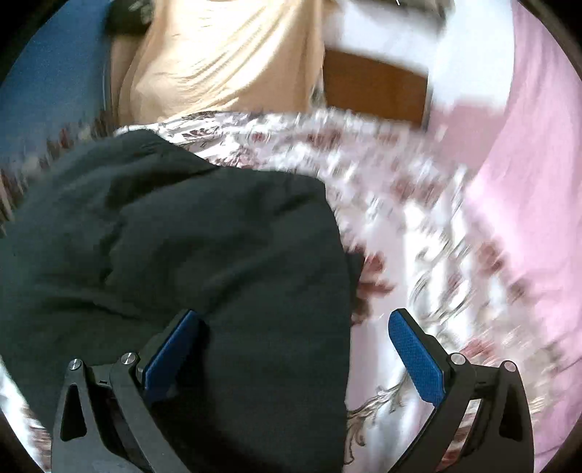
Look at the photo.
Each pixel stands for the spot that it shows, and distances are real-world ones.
Compute the norm of the vector from pixel (341, 209) to pixel (159, 104). -> It's about 110.2 cm.
What's the distance to pixel (405, 112) from the camera position? -> Pixel (405, 112) sits about 115.0 cm away.
Which one's nearer, pixel (239, 67) or pixel (341, 209)? -> Pixel (341, 209) is nearer.
